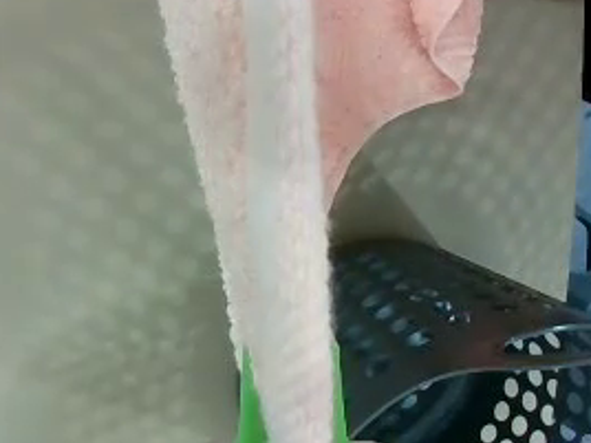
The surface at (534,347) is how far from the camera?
13.5 in
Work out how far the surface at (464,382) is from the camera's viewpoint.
23.5 in
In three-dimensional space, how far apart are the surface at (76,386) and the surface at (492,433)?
11.8 in
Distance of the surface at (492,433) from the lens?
22.3 in
